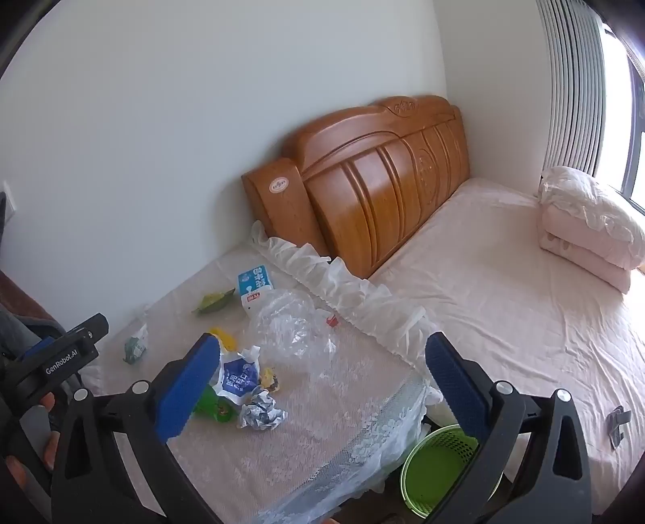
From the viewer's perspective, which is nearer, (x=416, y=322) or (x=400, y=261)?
(x=416, y=322)

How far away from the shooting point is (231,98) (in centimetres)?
52.2

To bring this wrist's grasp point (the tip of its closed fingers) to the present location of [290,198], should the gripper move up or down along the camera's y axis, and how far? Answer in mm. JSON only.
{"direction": "up", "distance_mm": 217}

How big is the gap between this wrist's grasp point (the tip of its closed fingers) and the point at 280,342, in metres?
0.240

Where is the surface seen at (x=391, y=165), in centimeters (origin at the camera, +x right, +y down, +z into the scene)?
(25.9, -37.4, 84.8)

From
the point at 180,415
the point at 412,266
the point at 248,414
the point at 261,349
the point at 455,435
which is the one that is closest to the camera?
the point at 180,415

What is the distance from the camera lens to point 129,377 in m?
0.396

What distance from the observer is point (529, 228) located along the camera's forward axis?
0.943 meters

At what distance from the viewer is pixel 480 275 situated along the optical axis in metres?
0.823

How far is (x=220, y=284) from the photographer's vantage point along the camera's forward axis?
583 millimetres

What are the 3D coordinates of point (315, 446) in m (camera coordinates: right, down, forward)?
(-0.008, 0.249, 0.276)

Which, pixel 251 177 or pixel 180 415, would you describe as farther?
pixel 251 177

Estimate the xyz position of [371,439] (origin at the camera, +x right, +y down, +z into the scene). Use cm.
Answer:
(7.0, 24.4, 28.3)

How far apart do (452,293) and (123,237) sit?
1.025m

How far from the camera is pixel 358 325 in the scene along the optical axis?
0.419m

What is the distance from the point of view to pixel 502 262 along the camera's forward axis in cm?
84.1

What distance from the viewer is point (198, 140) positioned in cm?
51.9

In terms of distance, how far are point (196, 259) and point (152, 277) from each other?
0.459 feet

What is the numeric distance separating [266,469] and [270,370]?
0.518 feet

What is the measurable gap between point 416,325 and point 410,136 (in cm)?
87.3

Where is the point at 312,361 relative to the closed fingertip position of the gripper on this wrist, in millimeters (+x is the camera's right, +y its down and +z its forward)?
(-16, 120, 256)

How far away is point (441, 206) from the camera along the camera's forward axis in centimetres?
119.8

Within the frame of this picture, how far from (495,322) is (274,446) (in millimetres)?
751

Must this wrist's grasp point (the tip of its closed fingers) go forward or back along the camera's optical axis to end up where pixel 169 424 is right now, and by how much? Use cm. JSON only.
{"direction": "back", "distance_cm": 7.1}

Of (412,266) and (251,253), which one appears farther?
(412,266)

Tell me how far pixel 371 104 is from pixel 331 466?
109.3 cm

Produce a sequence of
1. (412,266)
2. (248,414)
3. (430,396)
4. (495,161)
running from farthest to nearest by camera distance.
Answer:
1. (495,161)
2. (412,266)
3. (430,396)
4. (248,414)
